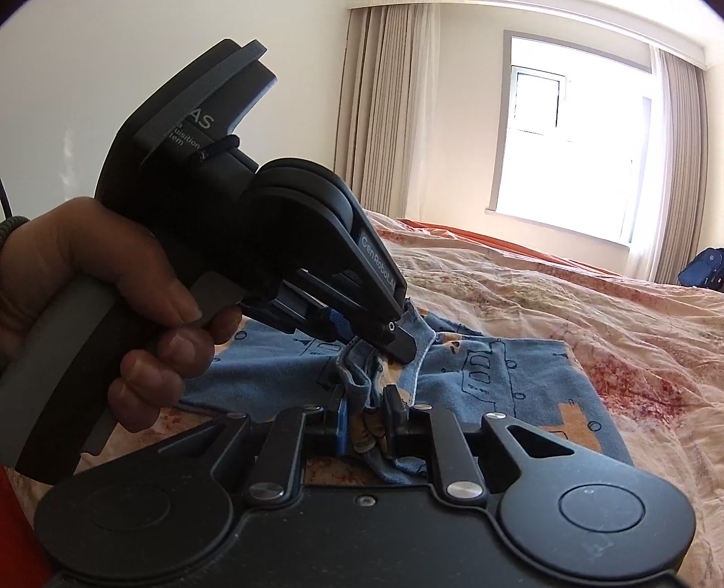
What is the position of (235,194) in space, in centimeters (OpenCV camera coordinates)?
(-4.4, -4.0, 10.4)

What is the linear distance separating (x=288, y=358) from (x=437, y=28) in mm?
3144

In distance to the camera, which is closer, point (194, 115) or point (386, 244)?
point (194, 115)

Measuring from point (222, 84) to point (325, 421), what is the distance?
0.123 m

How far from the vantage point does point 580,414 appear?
0.175 metres

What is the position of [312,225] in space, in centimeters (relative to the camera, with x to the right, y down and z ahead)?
(-1.7, -2.8, 10.6)

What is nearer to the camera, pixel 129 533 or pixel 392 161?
pixel 129 533

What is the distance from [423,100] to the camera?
2.304 m

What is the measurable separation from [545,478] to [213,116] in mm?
144

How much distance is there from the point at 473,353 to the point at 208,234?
0.648ft

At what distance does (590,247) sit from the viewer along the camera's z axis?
2298 millimetres

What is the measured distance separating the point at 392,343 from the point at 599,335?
29.9cm

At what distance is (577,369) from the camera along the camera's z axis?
21.8 cm

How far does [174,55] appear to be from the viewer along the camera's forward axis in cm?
110.2

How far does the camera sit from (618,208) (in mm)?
2611

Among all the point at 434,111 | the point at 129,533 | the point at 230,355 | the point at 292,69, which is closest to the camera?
the point at 129,533

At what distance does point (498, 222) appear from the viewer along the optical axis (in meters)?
2.551

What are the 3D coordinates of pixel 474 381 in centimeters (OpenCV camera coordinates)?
(7.2, 4.6, 21.4)

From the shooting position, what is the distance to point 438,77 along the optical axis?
230.8 centimetres

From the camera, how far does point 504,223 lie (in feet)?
8.312

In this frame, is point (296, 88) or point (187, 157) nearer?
point (187, 157)

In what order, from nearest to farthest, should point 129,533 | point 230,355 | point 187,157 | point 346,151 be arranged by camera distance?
1. point 129,533
2. point 187,157
3. point 230,355
4. point 346,151
